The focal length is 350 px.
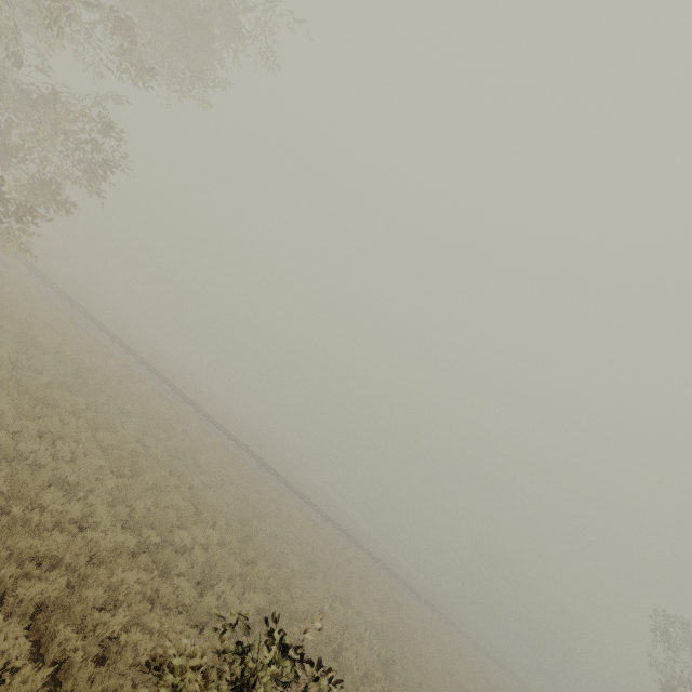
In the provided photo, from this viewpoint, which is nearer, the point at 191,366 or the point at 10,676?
the point at 10,676

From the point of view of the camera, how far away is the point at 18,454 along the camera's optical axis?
8008mm

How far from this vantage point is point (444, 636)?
93.3 feet

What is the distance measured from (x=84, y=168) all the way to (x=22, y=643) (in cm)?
1477

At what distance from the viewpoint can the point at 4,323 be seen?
1282 centimetres

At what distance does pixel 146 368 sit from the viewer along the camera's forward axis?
25.2 m

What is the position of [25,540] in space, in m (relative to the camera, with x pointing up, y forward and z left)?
(-3.24, 5.78, 5.36)

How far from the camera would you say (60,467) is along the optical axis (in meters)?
8.76

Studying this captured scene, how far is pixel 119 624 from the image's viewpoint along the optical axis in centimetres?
628

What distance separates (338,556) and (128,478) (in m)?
17.5

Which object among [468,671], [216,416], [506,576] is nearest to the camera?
[468,671]

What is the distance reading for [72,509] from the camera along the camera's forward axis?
7.51 m

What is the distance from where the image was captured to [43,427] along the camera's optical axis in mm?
9781

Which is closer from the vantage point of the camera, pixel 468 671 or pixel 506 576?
pixel 468 671

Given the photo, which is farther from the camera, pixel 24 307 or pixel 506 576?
pixel 506 576

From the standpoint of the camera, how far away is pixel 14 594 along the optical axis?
484cm

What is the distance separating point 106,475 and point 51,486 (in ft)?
6.19

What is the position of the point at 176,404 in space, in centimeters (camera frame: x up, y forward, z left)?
(-396, 2323, 1136)

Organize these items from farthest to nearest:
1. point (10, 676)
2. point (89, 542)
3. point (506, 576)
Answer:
point (506, 576) → point (89, 542) → point (10, 676)

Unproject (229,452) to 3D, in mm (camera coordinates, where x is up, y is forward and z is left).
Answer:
(-7724, 25094, 8430)

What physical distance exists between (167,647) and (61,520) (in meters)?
5.32
